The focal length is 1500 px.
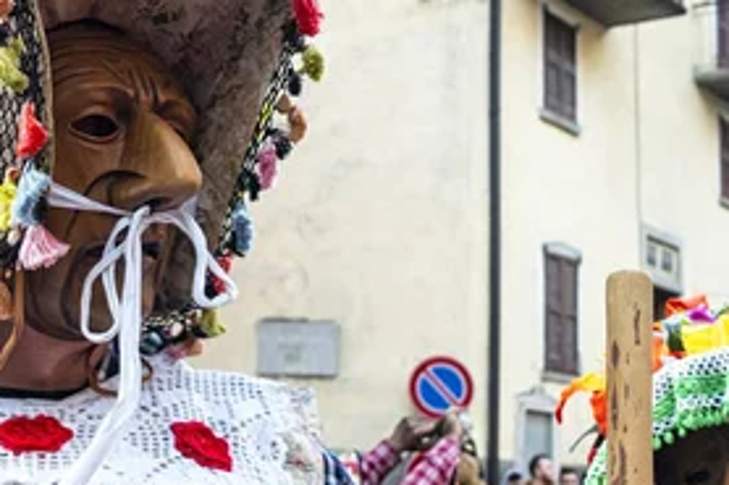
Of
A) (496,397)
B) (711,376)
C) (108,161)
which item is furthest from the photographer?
(496,397)

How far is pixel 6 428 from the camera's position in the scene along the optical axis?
198 cm

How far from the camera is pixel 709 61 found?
19124mm

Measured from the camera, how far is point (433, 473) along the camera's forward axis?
6332 millimetres

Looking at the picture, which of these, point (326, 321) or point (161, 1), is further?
point (326, 321)

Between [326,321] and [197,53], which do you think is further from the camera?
[326,321]

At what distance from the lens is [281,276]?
14542mm

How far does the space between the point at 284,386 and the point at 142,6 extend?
2.01ft

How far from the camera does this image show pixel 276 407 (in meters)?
2.23

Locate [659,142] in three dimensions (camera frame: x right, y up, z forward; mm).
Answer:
(3502, 1181, 17811)

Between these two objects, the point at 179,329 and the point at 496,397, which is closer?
the point at 179,329

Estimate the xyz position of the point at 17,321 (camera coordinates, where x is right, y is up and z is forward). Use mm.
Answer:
(-469, -106, 2017)

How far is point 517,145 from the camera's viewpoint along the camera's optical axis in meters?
14.6

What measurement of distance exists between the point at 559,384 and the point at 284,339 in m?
2.85

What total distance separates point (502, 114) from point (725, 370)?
11520 millimetres

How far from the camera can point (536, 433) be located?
564 inches

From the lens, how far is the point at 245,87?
2296 millimetres

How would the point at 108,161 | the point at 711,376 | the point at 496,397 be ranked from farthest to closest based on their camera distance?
the point at 496,397 > the point at 711,376 > the point at 108,161

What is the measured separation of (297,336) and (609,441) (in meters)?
12.5

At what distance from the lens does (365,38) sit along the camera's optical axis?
14.6 meters

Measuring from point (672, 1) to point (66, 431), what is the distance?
1482 centimetres

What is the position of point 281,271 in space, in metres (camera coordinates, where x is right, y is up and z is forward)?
(-0.80, -0.28, 14.55)

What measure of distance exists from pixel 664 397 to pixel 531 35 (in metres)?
12.4
